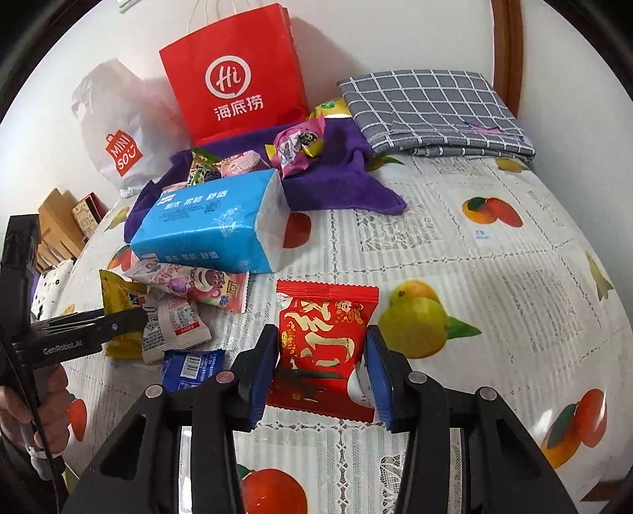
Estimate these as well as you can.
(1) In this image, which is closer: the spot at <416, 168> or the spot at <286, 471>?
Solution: Between the spot at <416, 168> and the spot at <286, 471>, the one that comes first in depth is the spot at <286, 471>.
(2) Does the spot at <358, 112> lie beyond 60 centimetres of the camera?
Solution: no
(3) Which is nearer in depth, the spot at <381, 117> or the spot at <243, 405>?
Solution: Of the spot at <381, 117> and the spot at <243, 405>, the one in front from the camera's view is the spot at <243, 405>.
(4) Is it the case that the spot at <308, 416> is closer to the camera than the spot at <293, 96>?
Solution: yes
